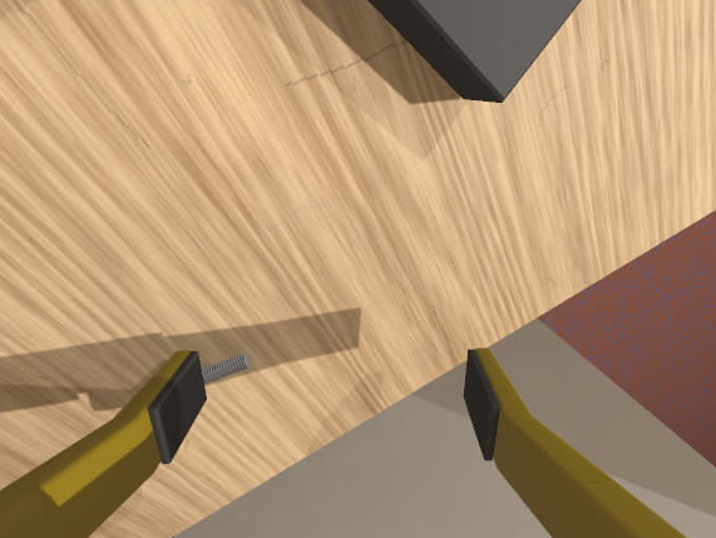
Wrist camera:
further back: the bolt at column 225, row 368 or the point at column 462, row 340: The point at column 462, row 340
far object the point at column 268, row 517 vs the point at column 435, row 196: The point at column 268, row 517
more distant of the point at column 220, row 442 / the point at column 672, row 330: The point at column 672, row 330
depth reading for the point at column 647, row 231: 148 mm
the point at column 363, row 34 observed depth: 94 mm
